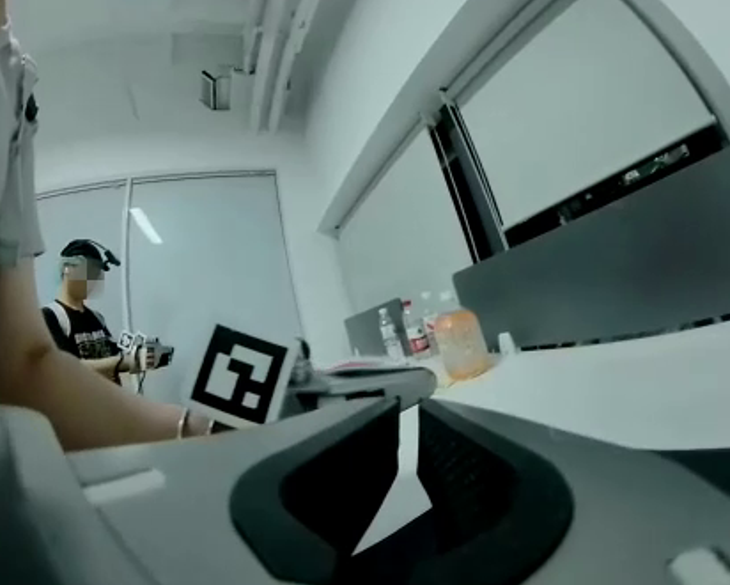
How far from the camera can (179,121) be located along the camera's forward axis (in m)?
1.836

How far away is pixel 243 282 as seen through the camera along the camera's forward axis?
1.866 m

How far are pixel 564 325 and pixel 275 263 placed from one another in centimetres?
187.4

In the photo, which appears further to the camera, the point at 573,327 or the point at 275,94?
the point at 275,94

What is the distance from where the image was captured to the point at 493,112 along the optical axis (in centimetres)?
73.3

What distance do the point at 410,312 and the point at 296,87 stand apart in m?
2.391

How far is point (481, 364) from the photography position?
1.816ft

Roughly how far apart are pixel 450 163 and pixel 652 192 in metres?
0.798

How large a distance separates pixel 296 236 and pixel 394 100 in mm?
1330

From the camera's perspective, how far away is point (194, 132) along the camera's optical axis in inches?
73.80

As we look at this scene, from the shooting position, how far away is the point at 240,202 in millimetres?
1948

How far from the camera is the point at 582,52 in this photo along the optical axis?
0.409 m

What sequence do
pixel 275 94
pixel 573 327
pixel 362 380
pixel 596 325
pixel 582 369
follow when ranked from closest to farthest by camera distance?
pixel 362 380, pixel 582 369, pixel 596 325, pixel 573 327, pixel 275 94

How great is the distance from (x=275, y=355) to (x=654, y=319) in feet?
1.801

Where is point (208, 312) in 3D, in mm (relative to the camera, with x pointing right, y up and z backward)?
(-1068, -148, -1745)

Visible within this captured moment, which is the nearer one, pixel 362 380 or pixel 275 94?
pixel 362 380

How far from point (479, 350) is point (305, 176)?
2.085 meters

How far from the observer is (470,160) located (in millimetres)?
865

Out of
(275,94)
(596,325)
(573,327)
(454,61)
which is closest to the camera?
(596,325)

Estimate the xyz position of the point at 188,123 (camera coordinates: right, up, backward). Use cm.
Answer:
(-155.1, 137.3, -186.4)

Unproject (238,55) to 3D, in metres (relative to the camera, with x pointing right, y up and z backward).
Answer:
(-1.356, 2.261, -2.002)

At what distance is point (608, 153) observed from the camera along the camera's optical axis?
0.453m
